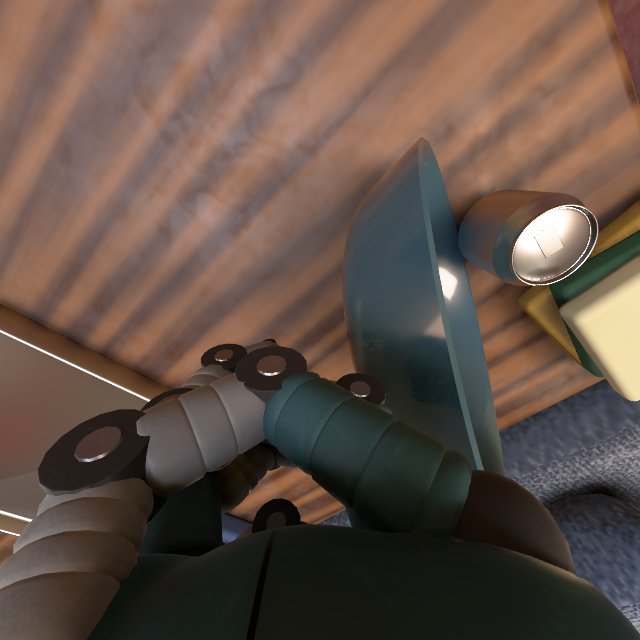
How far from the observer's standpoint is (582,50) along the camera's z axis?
0.220 m

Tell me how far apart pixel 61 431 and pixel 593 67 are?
777 millimetres

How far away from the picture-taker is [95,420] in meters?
0.050

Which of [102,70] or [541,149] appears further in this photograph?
[541,149]

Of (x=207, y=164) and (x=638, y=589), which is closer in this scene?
(x=207, y=164)

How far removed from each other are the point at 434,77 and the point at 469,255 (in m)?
0.157

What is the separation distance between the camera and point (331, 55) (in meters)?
0.220

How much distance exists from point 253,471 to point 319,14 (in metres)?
0.316

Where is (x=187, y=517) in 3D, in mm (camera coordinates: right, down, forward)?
(-32, 48, 65)

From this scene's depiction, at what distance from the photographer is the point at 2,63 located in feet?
0.728

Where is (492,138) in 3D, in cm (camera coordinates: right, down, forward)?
(16.1, -16.9, 24.8)

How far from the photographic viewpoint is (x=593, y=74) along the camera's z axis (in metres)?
0.227

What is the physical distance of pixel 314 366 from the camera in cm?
37.4

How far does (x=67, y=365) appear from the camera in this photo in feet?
1.185

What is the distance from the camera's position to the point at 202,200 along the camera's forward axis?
0.272 metres

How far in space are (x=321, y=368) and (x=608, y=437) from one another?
1.359ft

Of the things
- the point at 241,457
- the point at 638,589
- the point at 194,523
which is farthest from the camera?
the point at 638,589

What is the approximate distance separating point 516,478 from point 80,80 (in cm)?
71.1

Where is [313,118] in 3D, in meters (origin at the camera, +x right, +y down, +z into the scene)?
(-0.006, -0.182, 0.240)

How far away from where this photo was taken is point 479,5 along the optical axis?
0.207 meters

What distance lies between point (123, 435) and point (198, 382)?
0.059 m

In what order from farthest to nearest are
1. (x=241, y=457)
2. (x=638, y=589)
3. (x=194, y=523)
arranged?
(x=638, y=589)
(x=241, y=457)
(x=194, y=523)

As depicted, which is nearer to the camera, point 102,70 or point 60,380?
point 102,70
